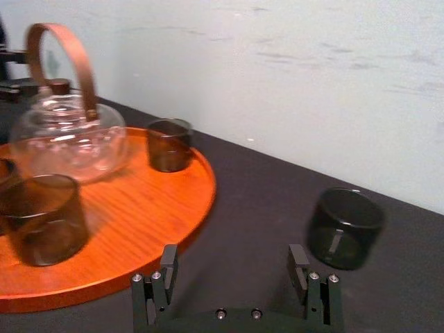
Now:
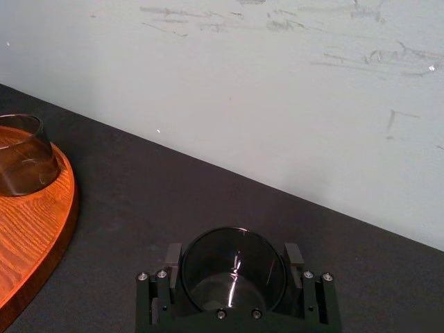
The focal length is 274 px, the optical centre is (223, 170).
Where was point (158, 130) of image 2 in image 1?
[250, 139]
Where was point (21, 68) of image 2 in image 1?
[143, 93]
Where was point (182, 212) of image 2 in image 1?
[284, 190]
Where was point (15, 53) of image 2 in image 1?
[142, 82]
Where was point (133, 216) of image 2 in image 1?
[251, 190]
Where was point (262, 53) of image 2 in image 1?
[346, 83]
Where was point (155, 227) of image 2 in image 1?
[269, 197]
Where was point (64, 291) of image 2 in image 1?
[223, 225]
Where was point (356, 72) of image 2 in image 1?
[414, 96]
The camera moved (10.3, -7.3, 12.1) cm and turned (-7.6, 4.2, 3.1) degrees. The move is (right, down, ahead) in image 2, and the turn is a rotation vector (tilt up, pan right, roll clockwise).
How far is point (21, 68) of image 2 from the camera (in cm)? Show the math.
In image 1: (143, 93)
Lens distortion: small
Without the rotation = (143, 93) rotated by (7.6, -4.2, -3.1) degrees = (111, 55)
Parallax in x = 111 - 21 = 90 px
Pixels from centre = 111 - 223 = -112 px
Depth = (focal length · move right - pixels from centre · move ahead) / parallax = (274 · 10.3 - (-112) · 12.1) / 90 = (2822.2 - (-1355.2)) / 90 = 4177.4 / 90 = 46.4 cm
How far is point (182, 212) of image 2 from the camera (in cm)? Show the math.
In image 1: (284, 190)
Lens distortion: small
Without the rotation = (284, 190) rotated by (7.6, -4.2, -3.1) degrees = (263, 151)
Parallax in x = 263 - 182 = 81 px
Pixels from centre = 263 - 223 = 40 px
Depth = (focal length · move right - pixels from centre · move ahead) / parallax = (274 · 10.3 - 40 · 12.1) / 81 = (2822.2 - 484) / 81 = 2338.2 / 81 = 28.9 cm
